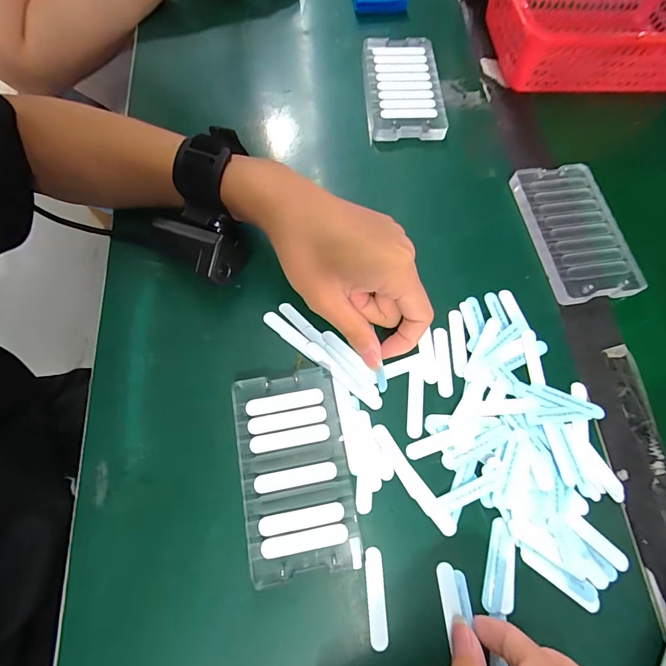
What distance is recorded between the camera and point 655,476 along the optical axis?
24.9 centimetres

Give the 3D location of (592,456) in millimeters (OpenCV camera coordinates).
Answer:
(174, 83, 250)

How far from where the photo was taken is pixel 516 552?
23.0 cm

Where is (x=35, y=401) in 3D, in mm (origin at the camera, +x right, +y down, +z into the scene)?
(-258, 60, 325)

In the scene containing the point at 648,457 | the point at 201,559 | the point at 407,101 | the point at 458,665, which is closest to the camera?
the point at 458,665

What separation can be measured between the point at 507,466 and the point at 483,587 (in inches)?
2.84

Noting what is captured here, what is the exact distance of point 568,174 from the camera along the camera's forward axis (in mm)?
323

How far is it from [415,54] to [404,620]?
1.539ft

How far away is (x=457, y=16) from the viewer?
0.416 metres

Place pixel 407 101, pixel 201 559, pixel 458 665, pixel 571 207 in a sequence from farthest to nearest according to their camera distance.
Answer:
pixel 407 101 → pixel 571 207 → pixel 201 559 → pixel 458 665

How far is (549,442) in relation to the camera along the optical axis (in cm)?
24.9

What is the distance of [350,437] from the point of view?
0.250 meters

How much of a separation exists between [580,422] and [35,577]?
1.373 ft

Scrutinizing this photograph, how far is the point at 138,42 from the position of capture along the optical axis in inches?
14.64

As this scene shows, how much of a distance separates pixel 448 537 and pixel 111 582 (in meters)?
0.206

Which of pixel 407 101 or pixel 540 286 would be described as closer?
pixel 540 286

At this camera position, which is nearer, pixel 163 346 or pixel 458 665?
pixel 458 665

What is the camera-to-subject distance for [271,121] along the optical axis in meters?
0.496

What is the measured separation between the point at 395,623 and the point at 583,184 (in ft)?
1.188

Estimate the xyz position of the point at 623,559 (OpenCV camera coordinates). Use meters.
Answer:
(0.179, 0.140, 0.231)

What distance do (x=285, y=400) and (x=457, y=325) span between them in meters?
0.139

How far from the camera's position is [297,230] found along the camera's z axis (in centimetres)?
22.6

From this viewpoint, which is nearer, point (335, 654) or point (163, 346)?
point (335, 654)
